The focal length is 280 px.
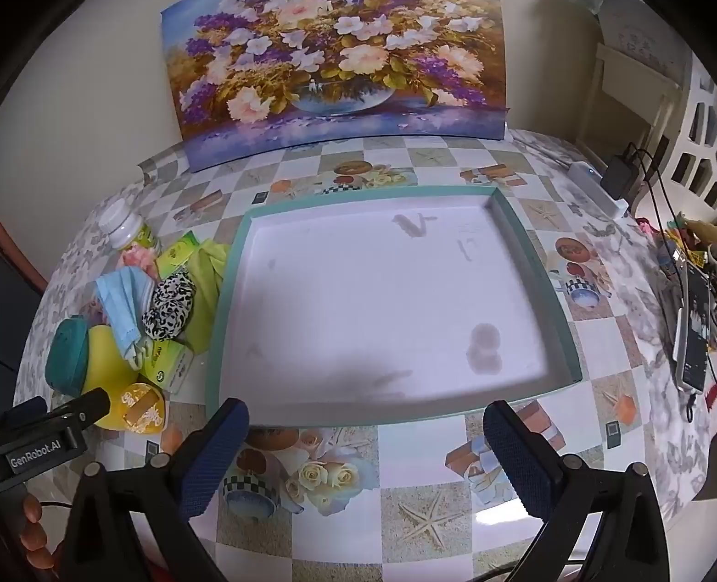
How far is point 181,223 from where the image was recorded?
1.207 feet

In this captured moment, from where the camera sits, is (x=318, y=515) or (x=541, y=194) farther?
(x=541, y=194)

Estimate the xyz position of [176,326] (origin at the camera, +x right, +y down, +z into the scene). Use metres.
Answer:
(-0.173, 0.030, 0.227)

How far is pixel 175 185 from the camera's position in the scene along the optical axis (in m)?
0.452

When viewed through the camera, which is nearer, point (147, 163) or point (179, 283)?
point (179, 283)

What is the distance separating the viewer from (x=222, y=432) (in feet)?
0.251

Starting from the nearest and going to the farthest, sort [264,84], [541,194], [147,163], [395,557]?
[395,557] → [541,194] → [264,84] → [147,163]

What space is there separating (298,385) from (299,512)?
10.3 cm

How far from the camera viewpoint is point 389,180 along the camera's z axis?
0.351 m

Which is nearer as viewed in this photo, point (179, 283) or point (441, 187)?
point (179, 283)

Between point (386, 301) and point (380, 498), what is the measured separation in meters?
0.163

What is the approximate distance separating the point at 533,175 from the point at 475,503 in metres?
0.431

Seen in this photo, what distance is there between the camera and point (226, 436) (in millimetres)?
78

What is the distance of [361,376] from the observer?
212 millimetres

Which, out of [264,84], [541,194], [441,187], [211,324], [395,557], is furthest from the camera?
[264,84]

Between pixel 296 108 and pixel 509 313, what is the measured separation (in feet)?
1.454

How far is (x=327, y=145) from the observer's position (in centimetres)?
42.9

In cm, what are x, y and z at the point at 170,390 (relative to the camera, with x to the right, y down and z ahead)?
(-17.5, 8.7, 20.7)

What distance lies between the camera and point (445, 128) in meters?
0.413

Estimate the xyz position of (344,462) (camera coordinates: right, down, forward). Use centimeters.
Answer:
(-1.1, 12.5, 17.8)

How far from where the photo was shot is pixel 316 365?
221 millimetres

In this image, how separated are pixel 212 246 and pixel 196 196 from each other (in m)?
0.203
